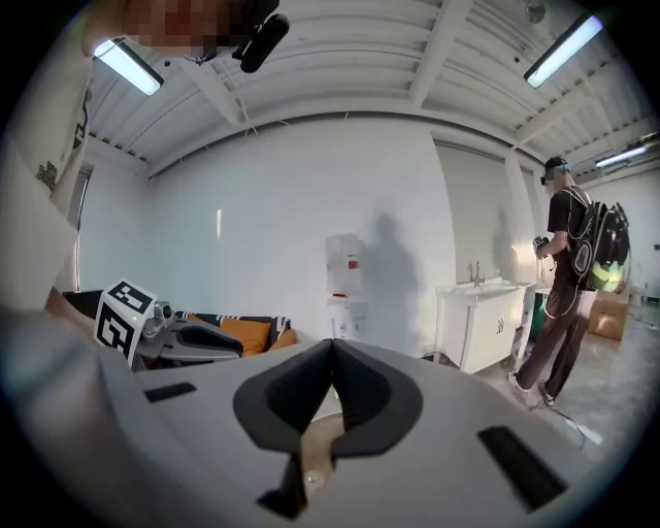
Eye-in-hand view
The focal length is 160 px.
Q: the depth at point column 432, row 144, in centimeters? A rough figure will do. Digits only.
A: 135
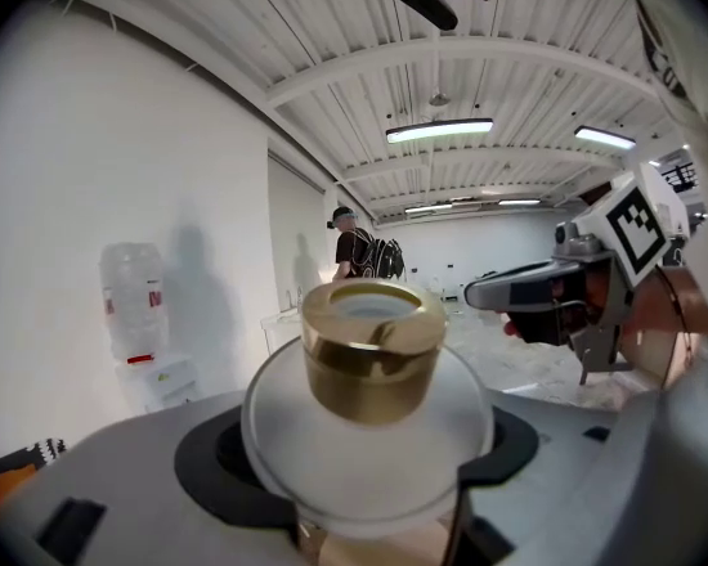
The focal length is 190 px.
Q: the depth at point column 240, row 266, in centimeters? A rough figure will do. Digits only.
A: 136
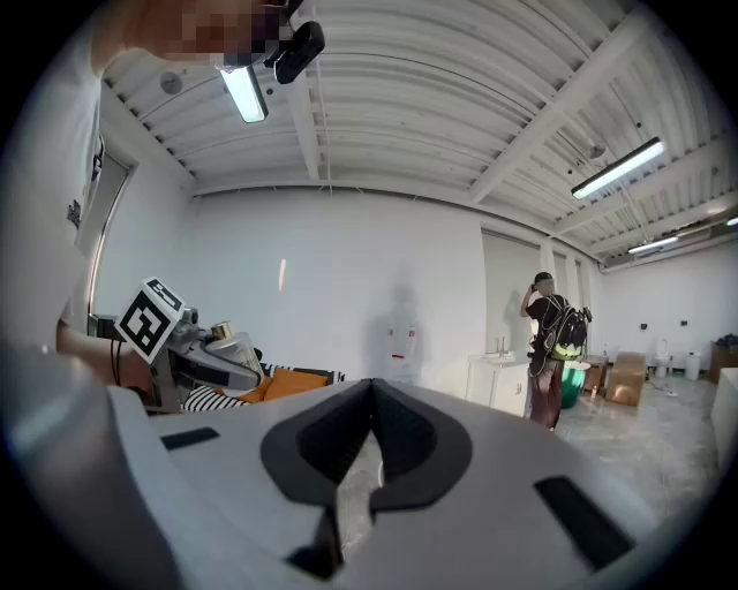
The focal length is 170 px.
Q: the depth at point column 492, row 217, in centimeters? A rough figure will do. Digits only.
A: 220
